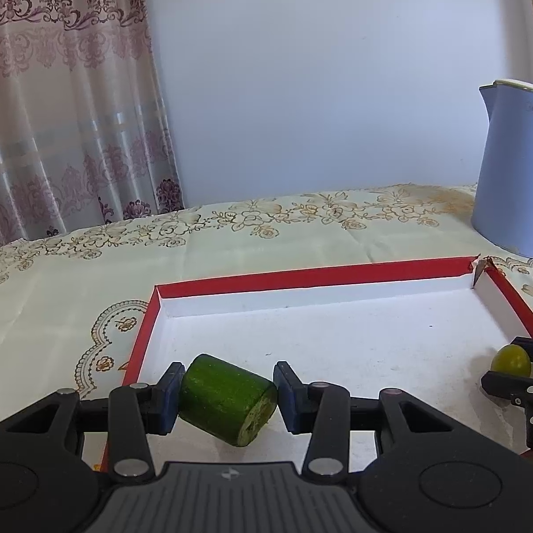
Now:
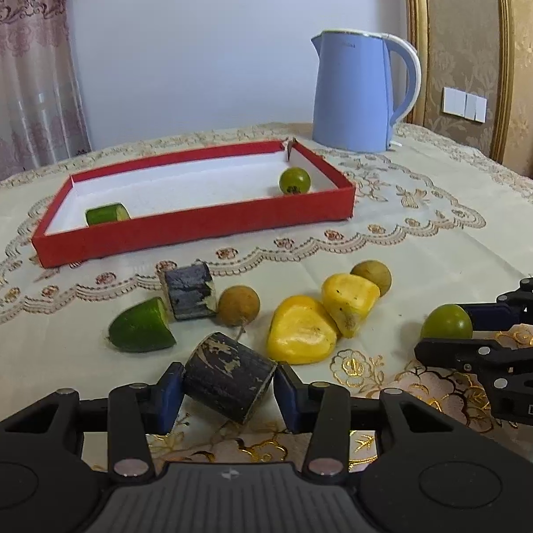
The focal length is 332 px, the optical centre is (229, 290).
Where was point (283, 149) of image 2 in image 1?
[471, 271]
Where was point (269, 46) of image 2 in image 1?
[389, 76]
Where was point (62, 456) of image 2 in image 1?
on the gripper
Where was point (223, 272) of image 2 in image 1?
out of view
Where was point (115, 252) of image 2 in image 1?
hidden
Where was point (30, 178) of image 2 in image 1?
[99, 245]
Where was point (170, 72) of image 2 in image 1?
[273, 97]
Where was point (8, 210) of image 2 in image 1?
[64, 311]
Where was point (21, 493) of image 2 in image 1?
on the gripper
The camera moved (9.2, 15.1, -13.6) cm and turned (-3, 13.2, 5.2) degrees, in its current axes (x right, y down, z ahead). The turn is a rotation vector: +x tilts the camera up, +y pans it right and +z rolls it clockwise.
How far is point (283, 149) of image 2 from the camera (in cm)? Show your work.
Same point in image 1: (471, 271)
Lens distortion: too large to triangulate
Depth ≈ 44.3 cm
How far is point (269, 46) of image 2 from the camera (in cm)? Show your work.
Same point in image 1: (389, 76)
Lens distortion: too large to triangulate
Depth ≈ 92.3 cm
